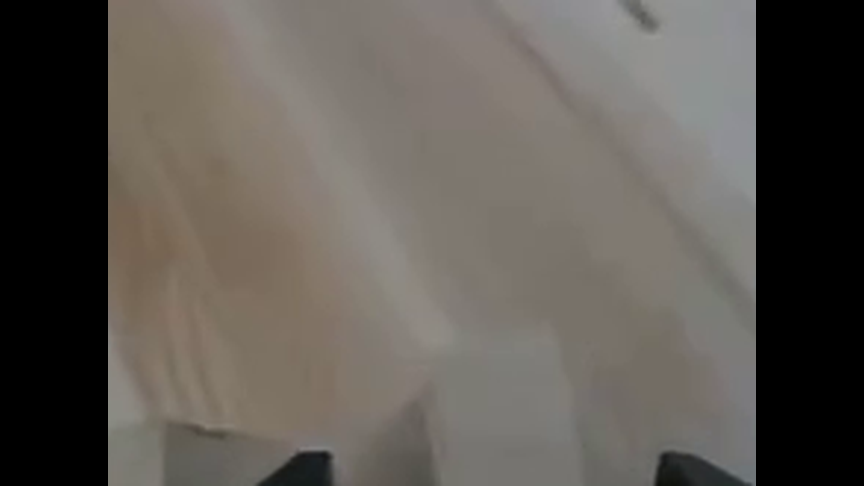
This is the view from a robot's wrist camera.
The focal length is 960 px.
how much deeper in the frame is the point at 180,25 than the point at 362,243 roughly 1.3 inches
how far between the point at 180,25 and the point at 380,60 roughly 1.6 inches
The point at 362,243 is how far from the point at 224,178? roughly 1.1 inches
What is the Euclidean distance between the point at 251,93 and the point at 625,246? roughly 2.7 inches
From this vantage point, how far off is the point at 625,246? roughly 5.1 inches
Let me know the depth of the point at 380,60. roughly 6.2 inches
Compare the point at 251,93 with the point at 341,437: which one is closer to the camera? the point at 341,437
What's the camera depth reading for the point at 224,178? roughly 6.0 inches
